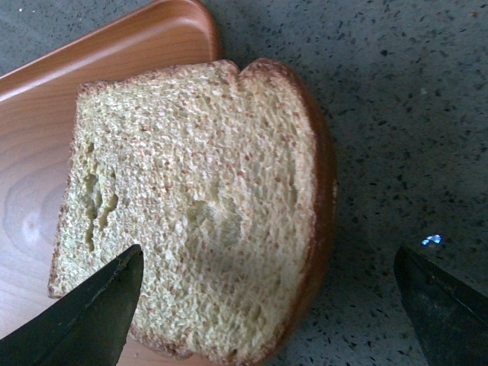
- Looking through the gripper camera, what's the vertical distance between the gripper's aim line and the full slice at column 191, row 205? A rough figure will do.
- Up 1 cm.
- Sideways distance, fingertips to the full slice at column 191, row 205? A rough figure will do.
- Left 3 cm.
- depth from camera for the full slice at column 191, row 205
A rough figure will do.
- 11 cm.
